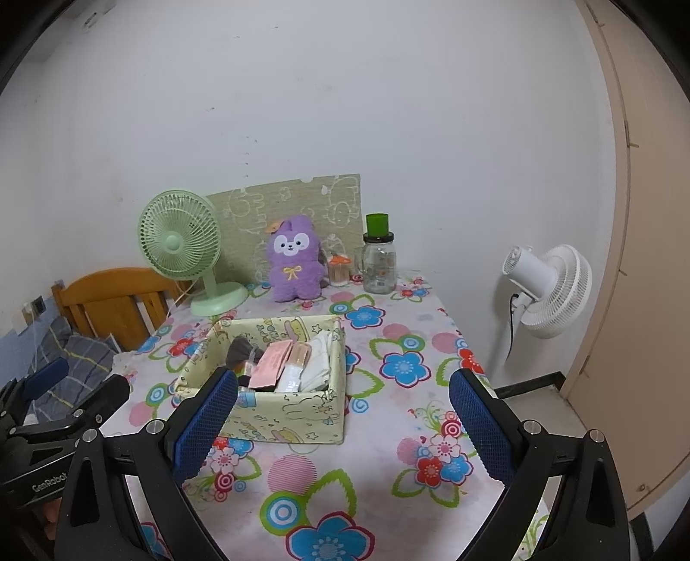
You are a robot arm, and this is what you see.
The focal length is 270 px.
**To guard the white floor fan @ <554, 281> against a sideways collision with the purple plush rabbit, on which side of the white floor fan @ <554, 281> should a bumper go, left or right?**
left

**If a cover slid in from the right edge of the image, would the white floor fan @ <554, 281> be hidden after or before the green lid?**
before

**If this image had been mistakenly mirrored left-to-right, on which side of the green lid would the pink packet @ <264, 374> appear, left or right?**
right

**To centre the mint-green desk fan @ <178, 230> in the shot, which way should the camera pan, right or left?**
left

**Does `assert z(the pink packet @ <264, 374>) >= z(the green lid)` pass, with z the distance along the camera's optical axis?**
no

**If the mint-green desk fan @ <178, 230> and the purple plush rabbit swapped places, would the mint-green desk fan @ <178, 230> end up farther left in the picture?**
no

